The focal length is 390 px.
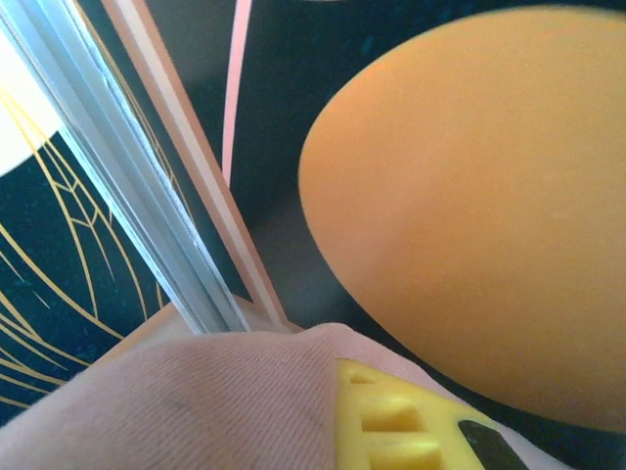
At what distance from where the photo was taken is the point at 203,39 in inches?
7.05

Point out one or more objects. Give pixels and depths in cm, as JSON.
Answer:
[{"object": "bunched pink tee", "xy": [176, 402], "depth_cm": 5.9}]

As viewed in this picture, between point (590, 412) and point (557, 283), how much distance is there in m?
0.07

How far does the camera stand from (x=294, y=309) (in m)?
0.29

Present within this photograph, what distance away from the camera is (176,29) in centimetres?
18.7

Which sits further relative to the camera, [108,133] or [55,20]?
[108,133]

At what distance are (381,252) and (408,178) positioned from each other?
0.05m

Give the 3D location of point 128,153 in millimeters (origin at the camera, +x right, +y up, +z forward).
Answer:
(-135, 63, 281)

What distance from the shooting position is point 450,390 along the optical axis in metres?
0.22

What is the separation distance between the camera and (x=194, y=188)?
280mm

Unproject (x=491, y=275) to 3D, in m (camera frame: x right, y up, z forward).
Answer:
(0.070, -0.014, 0.151)

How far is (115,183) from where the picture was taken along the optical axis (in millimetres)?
295

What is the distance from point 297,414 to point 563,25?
10.7cm

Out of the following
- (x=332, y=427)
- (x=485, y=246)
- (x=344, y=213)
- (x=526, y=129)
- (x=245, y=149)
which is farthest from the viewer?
(x=245, y=149)

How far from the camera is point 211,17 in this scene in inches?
6.58

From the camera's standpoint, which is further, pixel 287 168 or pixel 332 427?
pixel 287 168

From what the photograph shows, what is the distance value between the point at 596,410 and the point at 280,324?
0.750 ft

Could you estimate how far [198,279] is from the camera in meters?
0.35
